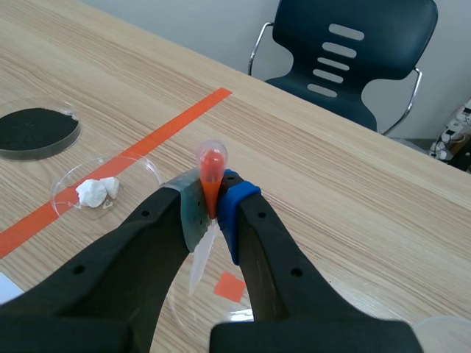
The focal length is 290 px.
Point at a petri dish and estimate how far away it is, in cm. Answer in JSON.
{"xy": [137, 176], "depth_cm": 27.9}
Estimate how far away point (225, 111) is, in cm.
37.4
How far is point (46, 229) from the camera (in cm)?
22.6
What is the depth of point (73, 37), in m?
0.44
